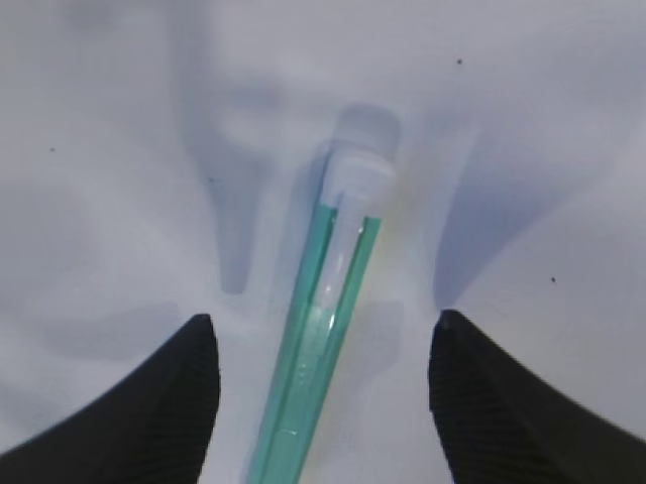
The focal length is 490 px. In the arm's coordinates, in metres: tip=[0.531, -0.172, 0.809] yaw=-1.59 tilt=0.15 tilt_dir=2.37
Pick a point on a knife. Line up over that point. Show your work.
Knife: at (333, 293)
Spot straight below the gripper: (320, 323)
Error right in the image ≈ 0.004 m
Error up in the image ≈ 0.010 m
Image right, in the arm's axes = (cos(yaw), sin(yaw)) = (cos(-1.59), sin(-1.59)) = (-0.019, -1.000)
Image up, in the arm's axes = (-sin(yaw), cos(yaw)) = (1.000, -0.019)
Move = error right × image right + error up × image up = 0.004 × (-0.019, -1.000) + 0.010 × (1.000, -0.019) = (0.010, -0.004) m
New position = tip + move = (0.531, -0.172) + (0.010, -0.004) = (0.541, -0.176) m
Distance to move = √(0.010² + (-0.004)²) = 0.011 m
Lined up before moving (within 0.02 m)? 0.011 < 0.02, so yes
